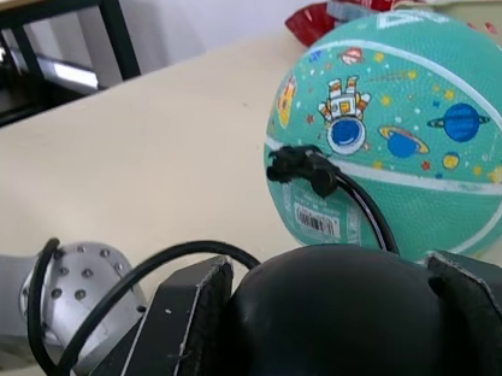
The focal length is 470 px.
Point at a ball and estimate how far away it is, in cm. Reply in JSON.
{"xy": [409, 99], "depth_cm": 22.8}
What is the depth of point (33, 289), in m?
0.227
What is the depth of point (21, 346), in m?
0.228
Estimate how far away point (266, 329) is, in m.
0.076
